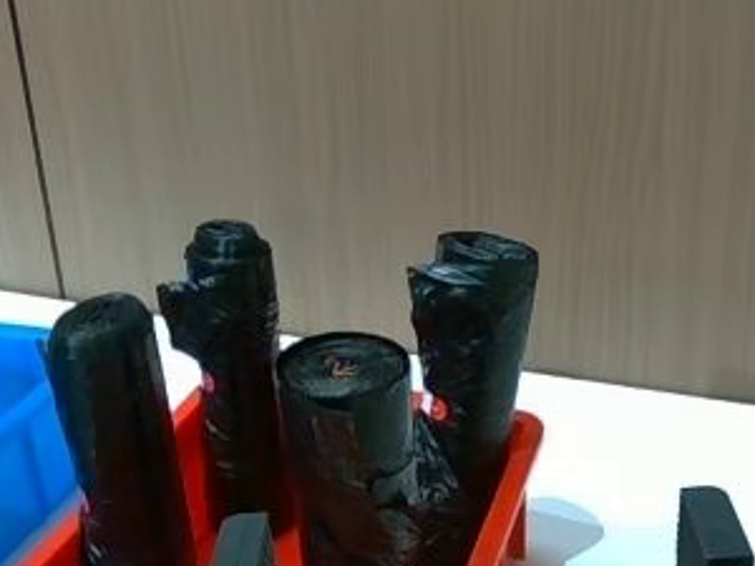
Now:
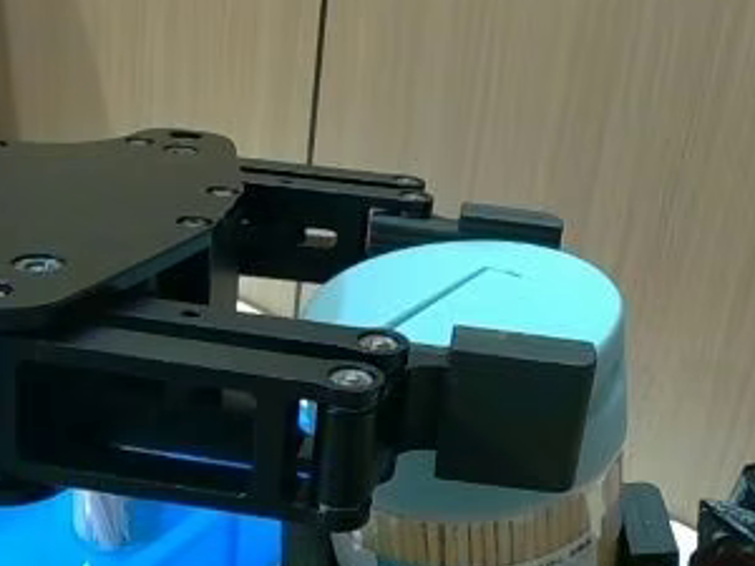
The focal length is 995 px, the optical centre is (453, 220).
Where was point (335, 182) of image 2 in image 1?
moved
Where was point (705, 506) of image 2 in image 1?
[412, 271]
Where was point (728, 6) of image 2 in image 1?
out of view
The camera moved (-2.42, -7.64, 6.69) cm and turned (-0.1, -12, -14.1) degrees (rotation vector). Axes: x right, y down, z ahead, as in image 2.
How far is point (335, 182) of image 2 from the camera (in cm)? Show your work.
Match in image 1: it moved, so can't triangulate
Depth by eye ≈ 18.5 cm
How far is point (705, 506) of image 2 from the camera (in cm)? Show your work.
Match in image 1: (412, 271)
Lens distortion: small
Without the rotation = (412, 271) rotated by (0.1, 12, 14.1) degrees = (609, 284)
Parallax in y = 284 − 506 = -222 px
Pixels from centre = 284 − 220 = 64 px
Depth = (focal length × move down − pixels from centre × move ahead) ÷ parallax = (995 × (-7.64) − 64 × 6.69) ÷ (-222) = (-7601.8 − 428.16) ÷ (-222) = -8029.96 ÷ (-222) = 36.2 cm
